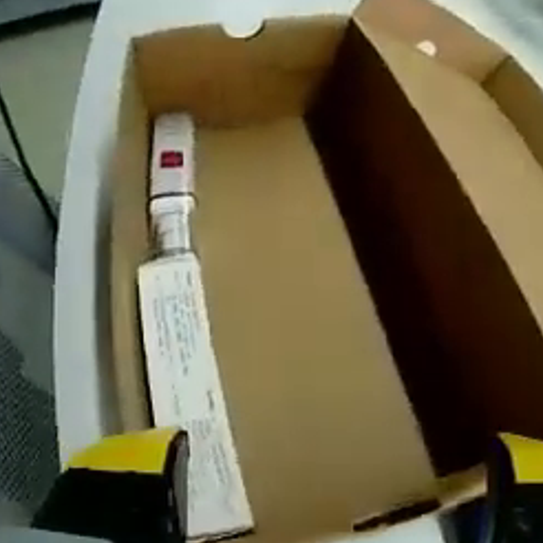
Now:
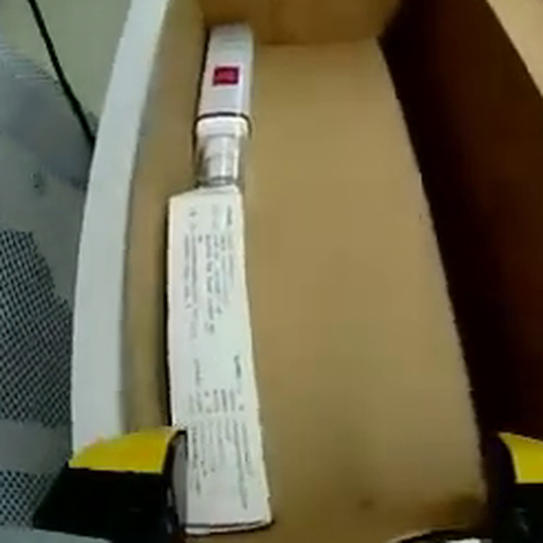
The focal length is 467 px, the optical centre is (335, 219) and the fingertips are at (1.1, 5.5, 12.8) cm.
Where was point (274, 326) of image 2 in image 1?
[237, 364]
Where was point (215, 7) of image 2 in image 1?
[157, 99]
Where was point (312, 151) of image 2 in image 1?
[251, 219]
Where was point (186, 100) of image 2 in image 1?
[139, 183]
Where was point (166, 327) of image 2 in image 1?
[146, 371]
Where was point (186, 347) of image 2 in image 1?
[165, 387]
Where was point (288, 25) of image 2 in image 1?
[222, 110]
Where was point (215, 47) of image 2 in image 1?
[159, 134]
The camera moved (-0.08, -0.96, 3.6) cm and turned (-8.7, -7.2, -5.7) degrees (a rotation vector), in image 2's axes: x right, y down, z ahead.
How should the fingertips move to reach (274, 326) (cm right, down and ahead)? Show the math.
Match in image 1: (237, 364)
Lens distortion: too large to triangulate
Estimated depth ≈ 20.4 cm
Right of the camera = (x − centre x) × depth ÷ focal length = (274 − 335) × 20.4 ÷ 467 = -2.7 cm
Down from the camera = (y − centre y) × depth ÷ focal length = (326 − 219) × 20.4 ÷ 467 = 4.7 cm
From the fingertips = (right, down, depth) − fingertips = (-2.7, 4.7, 20.4) − (1.1, 5.5, 12.8) = (-3.8, -0.8, 7.6) cm
Is that point where the fingertips would close? no
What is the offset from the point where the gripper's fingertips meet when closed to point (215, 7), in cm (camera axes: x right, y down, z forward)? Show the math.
Match in image 1: (157, 99)
Lens distortion: too large to triangulate
Estimated depth ≈ 26.6 cm
Right of the camera ≈ -7.6 cm
Down from the camera ≈ -13.4 cm
From the fingertips = (right, down, depth) − fingertips = (-7.6, -13.4, 26.6) − (1.1, 5.5, 12.8) = (-8.7, -18.9, 13.8) cm
Is that point where the fingertips would close? no
